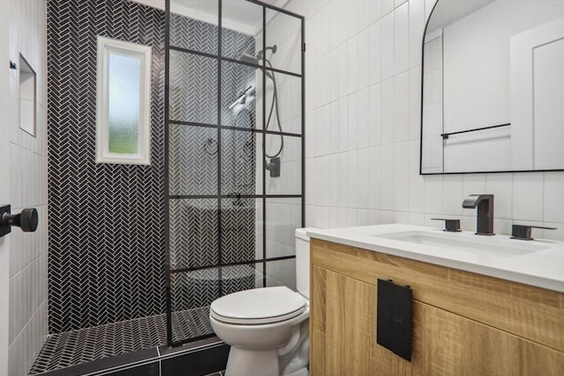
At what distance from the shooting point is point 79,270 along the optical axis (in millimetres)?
2228

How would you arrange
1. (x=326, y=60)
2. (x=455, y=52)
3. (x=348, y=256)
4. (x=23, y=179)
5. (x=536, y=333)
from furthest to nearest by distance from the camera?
(x=326, y=60), (x=23, y=179), (x=455, y=52), (x=348, y=256), (x=536, y=333)

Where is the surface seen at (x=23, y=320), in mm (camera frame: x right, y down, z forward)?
(-1339, 685, 1571)

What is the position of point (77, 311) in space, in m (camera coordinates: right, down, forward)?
(-1.49, 0.90, 2.21)

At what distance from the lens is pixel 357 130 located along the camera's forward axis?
1.69 meters

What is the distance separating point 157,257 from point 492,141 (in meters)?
2.38

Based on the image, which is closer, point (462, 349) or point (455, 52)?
point (462, 349)

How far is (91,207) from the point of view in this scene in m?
2.27

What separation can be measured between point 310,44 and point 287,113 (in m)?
0.51

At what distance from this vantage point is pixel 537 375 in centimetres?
56

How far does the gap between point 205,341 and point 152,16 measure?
2.48 metres

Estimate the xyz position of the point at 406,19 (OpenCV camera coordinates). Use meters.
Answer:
(0.58, -0.79, 1.42)

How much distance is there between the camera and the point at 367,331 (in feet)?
2.97

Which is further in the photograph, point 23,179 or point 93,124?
point 93,124

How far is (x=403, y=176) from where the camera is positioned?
143cm

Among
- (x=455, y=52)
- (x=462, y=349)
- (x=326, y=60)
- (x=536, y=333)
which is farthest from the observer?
(x=326, y=60)

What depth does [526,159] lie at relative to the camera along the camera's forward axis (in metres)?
1.01

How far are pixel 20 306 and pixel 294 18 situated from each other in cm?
237

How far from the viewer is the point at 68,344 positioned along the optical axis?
1.96 meters

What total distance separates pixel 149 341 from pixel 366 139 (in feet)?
6.04

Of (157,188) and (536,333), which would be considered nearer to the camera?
(536,333)

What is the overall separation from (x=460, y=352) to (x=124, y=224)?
237 centimetres

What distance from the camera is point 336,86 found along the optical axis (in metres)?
1.85
